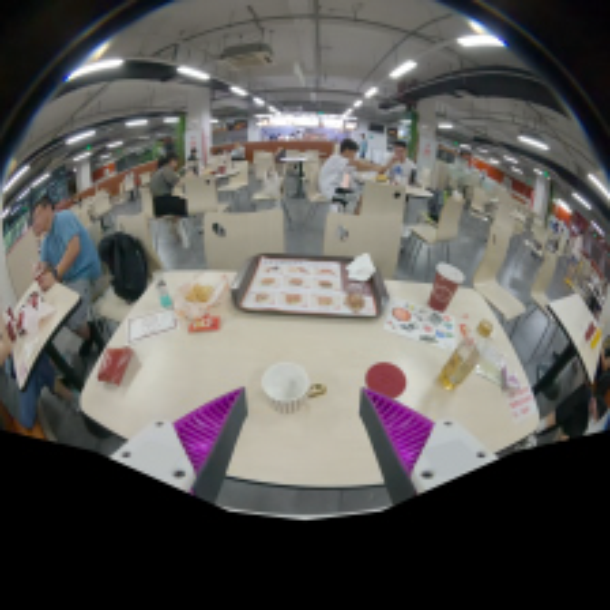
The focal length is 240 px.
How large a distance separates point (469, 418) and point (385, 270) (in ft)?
2.535

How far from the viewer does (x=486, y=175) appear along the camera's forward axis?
4.833 metres

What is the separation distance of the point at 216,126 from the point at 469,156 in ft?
25.332

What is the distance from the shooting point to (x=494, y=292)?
124.9 centimetres

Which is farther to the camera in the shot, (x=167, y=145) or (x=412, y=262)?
(x=167, y=145)

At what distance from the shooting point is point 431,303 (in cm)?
65.0

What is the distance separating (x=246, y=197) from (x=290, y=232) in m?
1.971

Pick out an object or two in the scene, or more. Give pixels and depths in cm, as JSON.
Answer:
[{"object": "red box", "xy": [115, 363], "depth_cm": 41.2}, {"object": "white carton", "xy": [363, 276], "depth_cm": 72.6}, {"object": "cream round table", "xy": [273, 349], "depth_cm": 52.6}, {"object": "white cup", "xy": [287, 388], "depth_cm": 44.1}, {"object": "orange-topped container", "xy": [200, 298], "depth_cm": 60.4}, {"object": "dark red tumbler", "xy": [442, 284], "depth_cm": 58.9}]

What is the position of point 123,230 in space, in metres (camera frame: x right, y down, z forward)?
(-1.121, -0.452, 1.077)

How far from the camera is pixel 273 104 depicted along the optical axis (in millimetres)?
5063

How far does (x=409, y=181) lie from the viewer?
2.299 metres

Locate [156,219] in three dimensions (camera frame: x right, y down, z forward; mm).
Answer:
(-1751, -986, 2242)

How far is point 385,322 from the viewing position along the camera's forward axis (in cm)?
60.4

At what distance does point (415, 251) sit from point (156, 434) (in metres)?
3.050

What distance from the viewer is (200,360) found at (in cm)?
48.8

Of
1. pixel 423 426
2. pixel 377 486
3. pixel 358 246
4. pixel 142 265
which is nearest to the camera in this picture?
pixel 423 426

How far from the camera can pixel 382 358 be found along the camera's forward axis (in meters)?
0.514

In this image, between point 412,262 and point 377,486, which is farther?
point 412,262
